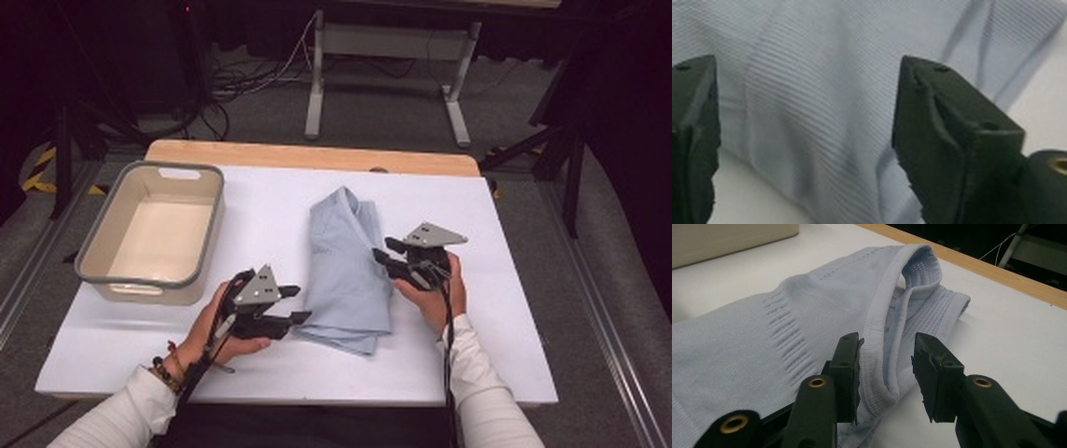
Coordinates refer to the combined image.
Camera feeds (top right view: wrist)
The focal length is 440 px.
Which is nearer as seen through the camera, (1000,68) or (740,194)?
(740,194)

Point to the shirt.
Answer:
[784, 17]

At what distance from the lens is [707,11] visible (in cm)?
14.9

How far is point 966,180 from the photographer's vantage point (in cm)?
8.2

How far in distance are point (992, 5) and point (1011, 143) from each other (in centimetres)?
14.2

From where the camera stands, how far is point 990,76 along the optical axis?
0.192 m

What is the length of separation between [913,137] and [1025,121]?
97mm

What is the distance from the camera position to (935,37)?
185 millimetres

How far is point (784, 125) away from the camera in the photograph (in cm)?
13.8

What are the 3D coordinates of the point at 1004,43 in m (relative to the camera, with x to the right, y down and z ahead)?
(0.056, -0.029, 0.203)

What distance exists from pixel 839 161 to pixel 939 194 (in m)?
0.047

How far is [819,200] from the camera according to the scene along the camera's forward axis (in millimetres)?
142

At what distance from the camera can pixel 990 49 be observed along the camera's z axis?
0.655 ft

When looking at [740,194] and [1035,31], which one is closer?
[740,194]

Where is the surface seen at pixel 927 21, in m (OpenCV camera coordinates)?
(0.022, -0.037, 0.188)

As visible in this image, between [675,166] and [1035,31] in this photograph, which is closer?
[675,166]

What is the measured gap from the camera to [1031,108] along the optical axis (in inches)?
7.34
